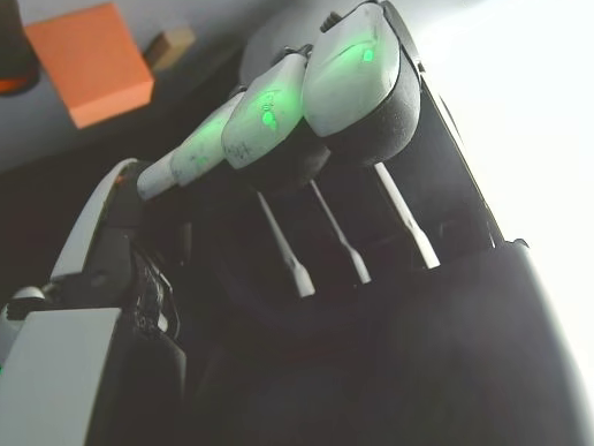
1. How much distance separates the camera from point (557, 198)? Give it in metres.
0.355 m
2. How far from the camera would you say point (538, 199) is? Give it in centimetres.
36.5 cm
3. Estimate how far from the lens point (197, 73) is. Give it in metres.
0.533 m
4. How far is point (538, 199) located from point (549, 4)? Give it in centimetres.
17.2 cm
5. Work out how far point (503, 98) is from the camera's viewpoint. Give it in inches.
13.4 in
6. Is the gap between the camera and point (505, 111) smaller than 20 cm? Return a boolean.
false
